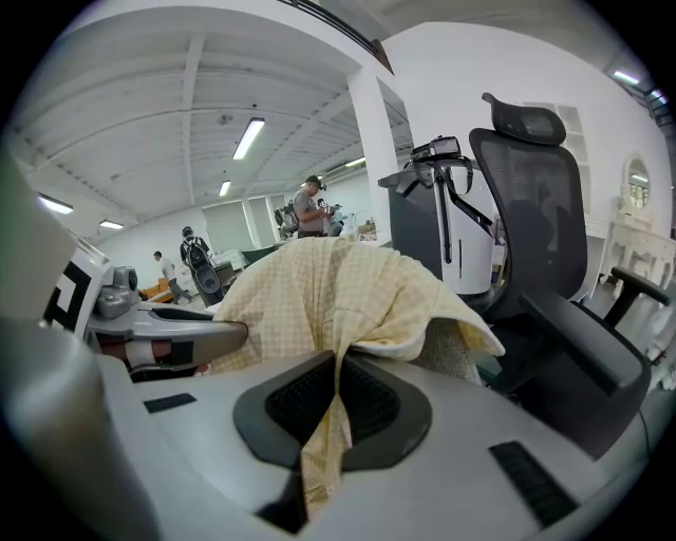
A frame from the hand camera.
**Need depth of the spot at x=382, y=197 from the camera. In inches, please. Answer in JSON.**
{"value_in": 53.6}

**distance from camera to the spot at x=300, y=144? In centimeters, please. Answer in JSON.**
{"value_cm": 271.0}

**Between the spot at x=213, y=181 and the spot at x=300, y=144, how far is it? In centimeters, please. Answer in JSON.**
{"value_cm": 243.7}

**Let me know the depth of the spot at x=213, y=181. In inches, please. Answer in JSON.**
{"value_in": 121.9}

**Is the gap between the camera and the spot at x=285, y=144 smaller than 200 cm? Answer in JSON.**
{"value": false}

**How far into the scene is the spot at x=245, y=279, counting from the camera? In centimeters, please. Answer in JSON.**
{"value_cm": 15.1}

